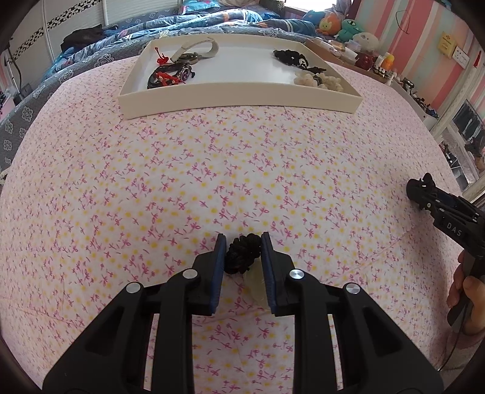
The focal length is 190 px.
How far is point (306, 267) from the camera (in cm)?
12.7
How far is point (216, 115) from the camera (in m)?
0.19
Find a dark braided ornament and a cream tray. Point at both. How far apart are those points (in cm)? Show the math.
Dark braided ornament: pixel (242, 253), depth ≈ 10.9 cm
Cream tray: pixel (236, 100), depth ≈ 19.5 cm
Offset in the image plane ≈ 14.2 cm
Depth offset = 19.5 - 10.9 = 8.6 cm
Straight-line distance = √(offset in the image plane² + depth offset²) = √(14.2² + 8.6²) = 16.6 cm
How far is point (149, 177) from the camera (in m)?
0.15
